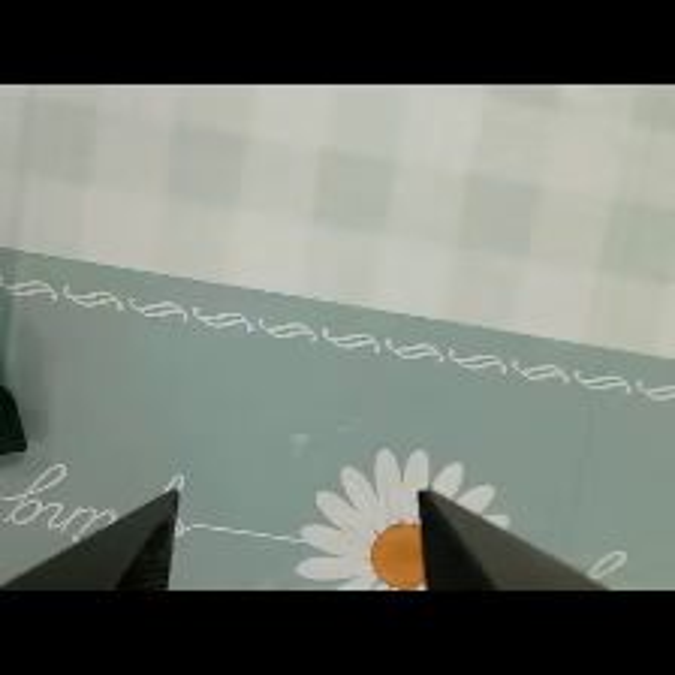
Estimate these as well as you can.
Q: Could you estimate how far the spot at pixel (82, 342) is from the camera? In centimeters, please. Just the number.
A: 38.1
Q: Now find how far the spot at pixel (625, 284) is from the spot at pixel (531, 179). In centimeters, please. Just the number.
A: 7.9
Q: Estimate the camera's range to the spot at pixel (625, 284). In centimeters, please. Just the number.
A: 38.5
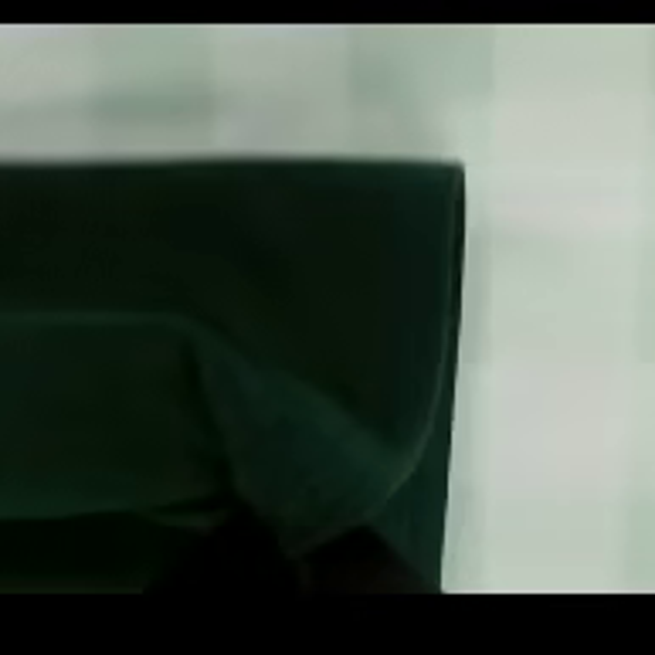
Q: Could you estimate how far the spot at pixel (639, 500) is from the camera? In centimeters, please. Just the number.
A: 24.1
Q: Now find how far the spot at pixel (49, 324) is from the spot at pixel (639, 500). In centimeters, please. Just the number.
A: 18.9
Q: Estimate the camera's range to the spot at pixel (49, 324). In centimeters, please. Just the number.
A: 23.9
